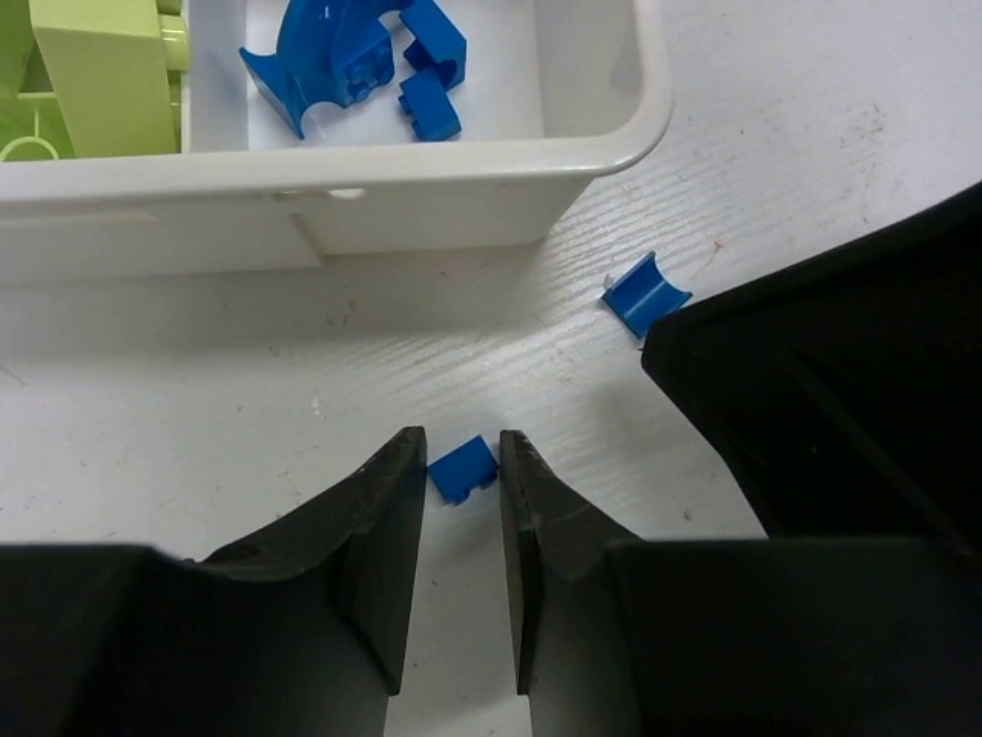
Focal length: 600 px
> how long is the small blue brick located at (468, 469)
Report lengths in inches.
Estimated 0.6 in.
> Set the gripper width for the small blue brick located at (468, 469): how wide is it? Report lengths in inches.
It's about 0.4 in across.
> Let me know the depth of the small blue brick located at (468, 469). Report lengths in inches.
Estimated at 5.9 in.
